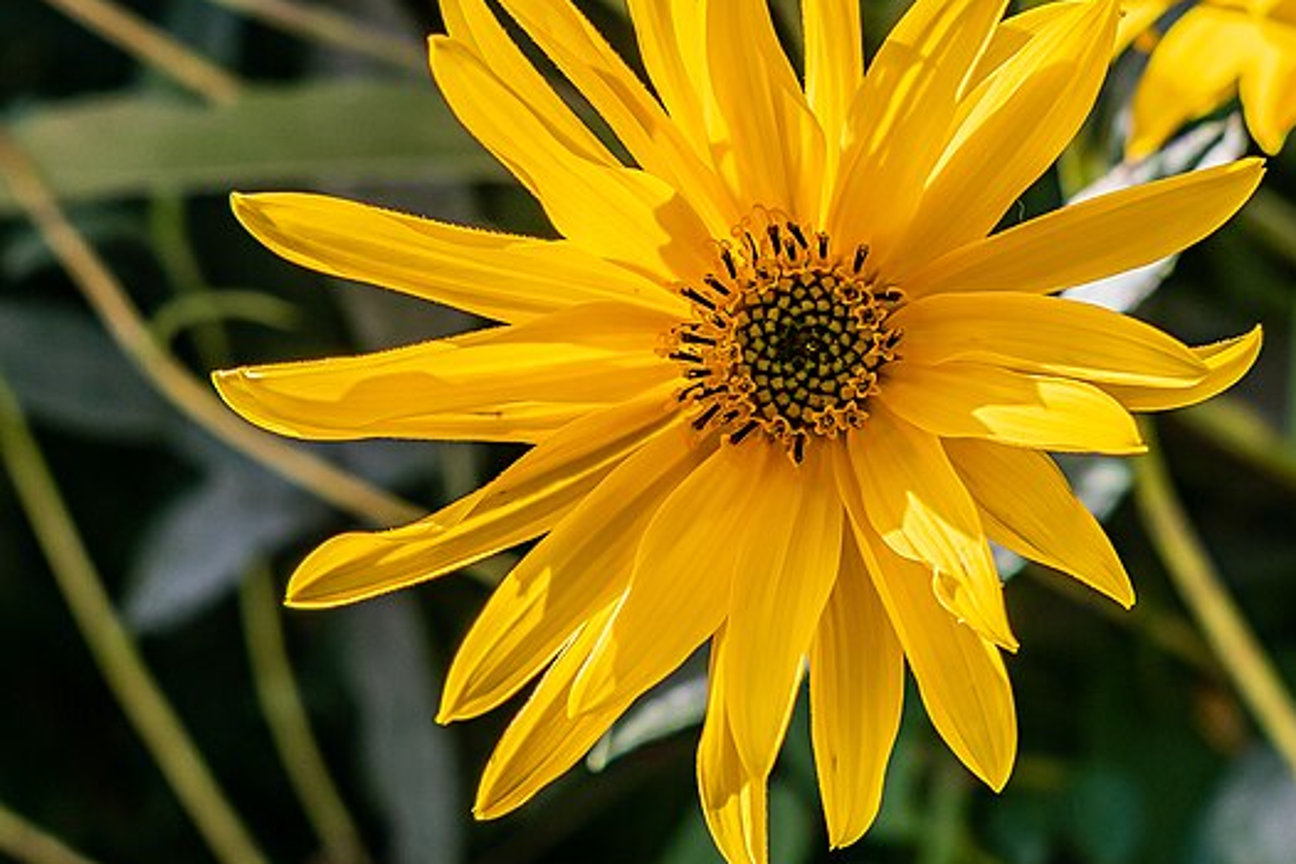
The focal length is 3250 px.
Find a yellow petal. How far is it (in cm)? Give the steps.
Pixel: (462, 378)
Opposite edges: (235, 408), (670, 364)
Size in pixels = √((670 - 235)² + (408 - 364)²) = 437 px
Physical size ≈ 3.1 cm
Depth = focal length × physical size / size in pixels = 3250 × 3.1 / 437 = 23.1 cm
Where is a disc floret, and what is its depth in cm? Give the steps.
Pixel: (783, 336)
Opposite edges: (717, 433), (855, 248)
Size in pixels = √((855 - 717)² + (433 - 248)²) = 231 px
Physical size ≈ 1.8 cm
Depth = focal length × physical size / size in pixels = 3250 × 1.8 / 231 = 25.3 cm
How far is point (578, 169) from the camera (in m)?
0.231
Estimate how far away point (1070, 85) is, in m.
0.224
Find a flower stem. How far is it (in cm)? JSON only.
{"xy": [1294, 729], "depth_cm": 29.3}
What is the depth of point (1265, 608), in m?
0.369
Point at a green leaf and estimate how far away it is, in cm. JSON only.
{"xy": [411, 766], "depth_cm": 37.2}
